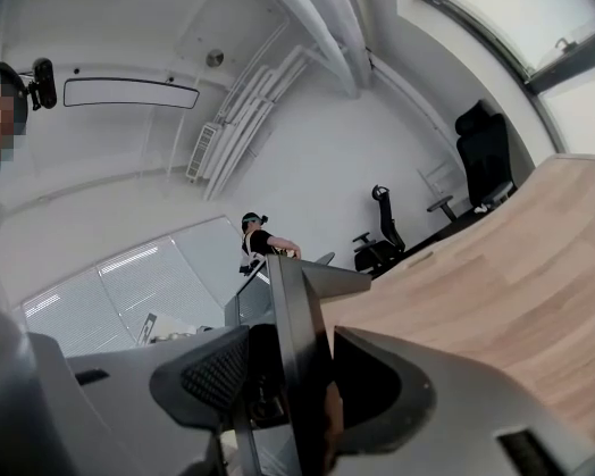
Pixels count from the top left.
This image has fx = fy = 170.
I want the one farther from the camera, the point at 221,167 or the point at 427,136. Return JSON.
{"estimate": "point at 221,167"}
Give me the range from the camera to the point at 141,208. Answer in m. Return JSON.
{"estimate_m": 1.9}
Guess how far the point at 164,153 is from the lens. Answer in m. Return JSON.
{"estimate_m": 2.1}
how far away is the point at 308,150 from the camera in this shot
Answer in m. Return JSON.
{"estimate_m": 2.2}
What distance separates the point at 164,142 from the camera? Answer in m. Return JSON.
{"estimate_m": 1.9}
